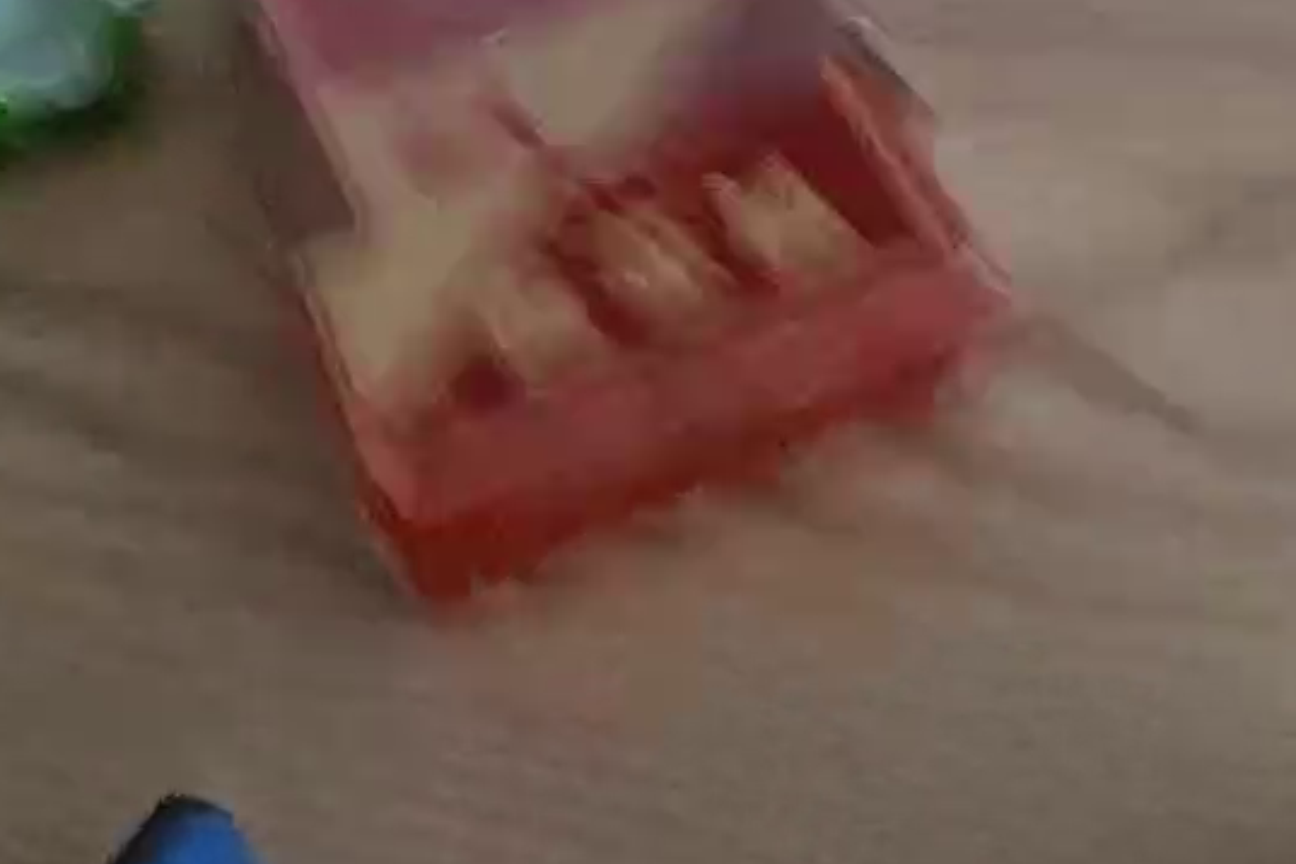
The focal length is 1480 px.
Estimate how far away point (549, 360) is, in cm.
11.9
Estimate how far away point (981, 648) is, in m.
0.130
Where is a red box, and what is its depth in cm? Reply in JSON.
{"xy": [594, 170], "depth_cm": 13.0}
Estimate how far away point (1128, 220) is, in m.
0.159
